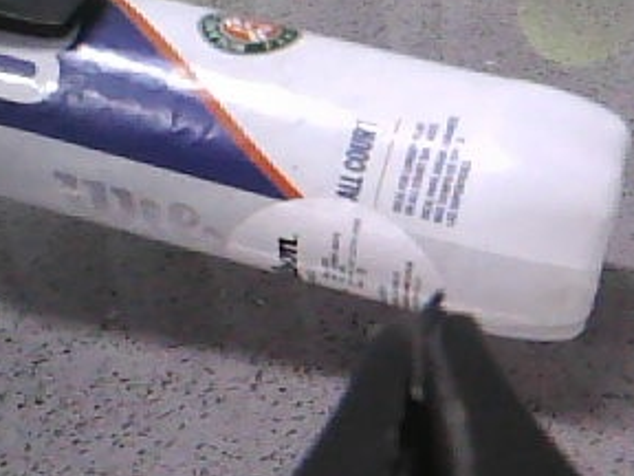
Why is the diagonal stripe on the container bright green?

It's actually orange.

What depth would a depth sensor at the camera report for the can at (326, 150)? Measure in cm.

Depth: 29.5 centimetres.

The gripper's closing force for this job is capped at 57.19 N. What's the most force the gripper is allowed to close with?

57.19 N

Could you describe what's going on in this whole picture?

A translucent plastic container with white and blue areas and an orange stripe lies on its side on a grey speckled surface. A dark gripper points toward it from the bottom of the view, and another black object shows at the top left corner.

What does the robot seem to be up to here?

It seems to be reaching its gripper toward a plastic container lying on its side, perhaps to pick it up.

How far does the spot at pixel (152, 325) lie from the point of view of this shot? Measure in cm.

I'd say 38.1 centimetres.

